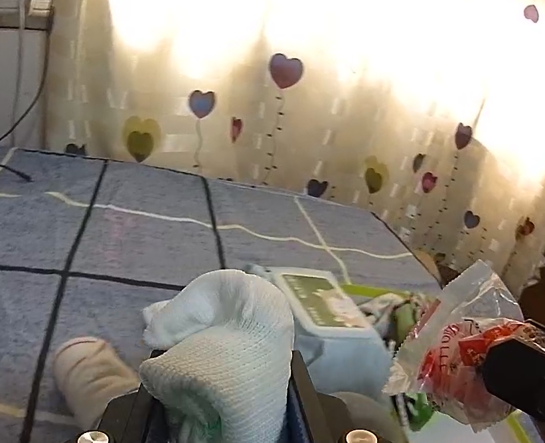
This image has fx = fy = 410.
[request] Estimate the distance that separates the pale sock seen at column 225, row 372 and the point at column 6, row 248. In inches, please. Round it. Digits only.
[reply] 14
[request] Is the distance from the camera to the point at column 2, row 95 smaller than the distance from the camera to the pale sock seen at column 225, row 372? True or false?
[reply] False.
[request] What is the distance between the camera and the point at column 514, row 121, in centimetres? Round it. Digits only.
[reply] 86
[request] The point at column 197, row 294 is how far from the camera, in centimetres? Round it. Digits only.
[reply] 11
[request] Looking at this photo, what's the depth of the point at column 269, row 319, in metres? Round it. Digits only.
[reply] 0.11
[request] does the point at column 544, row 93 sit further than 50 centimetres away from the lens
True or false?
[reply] True.
